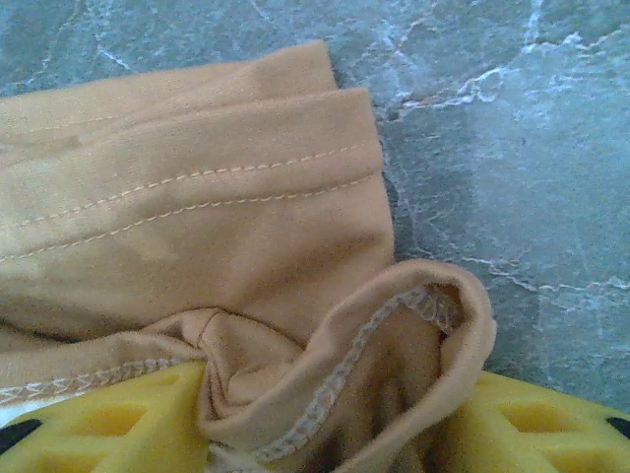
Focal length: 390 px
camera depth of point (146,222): 7.5 cm.
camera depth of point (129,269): 8.0 cm.
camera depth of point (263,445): 7.3 cm.
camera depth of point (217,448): 7.7 cm.
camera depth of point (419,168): 8.3 cm.
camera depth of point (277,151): 7.1 cm.
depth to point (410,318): 7.5 cm.
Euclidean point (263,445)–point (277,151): 5.6 cm.
